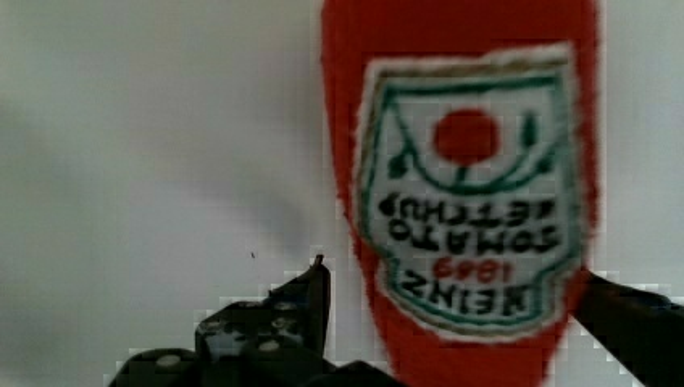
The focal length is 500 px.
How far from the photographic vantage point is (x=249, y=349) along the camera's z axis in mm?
102

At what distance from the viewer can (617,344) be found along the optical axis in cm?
14.1

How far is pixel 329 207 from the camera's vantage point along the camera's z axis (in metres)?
0.18

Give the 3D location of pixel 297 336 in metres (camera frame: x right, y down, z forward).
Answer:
(-0.011, 0.033, 0.110)

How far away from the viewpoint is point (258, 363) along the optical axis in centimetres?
9.7

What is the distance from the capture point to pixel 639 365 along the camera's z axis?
13.0 centimetres

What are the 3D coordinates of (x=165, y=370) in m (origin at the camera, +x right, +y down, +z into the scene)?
(-0.034, 0.034, 0.093)

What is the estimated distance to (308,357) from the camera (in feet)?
0.32

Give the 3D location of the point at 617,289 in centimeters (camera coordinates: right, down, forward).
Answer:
(7.7, 2.9, 14.3)

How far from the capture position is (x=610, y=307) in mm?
144

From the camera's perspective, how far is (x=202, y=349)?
0.10 meters

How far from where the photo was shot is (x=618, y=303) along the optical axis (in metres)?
0.14
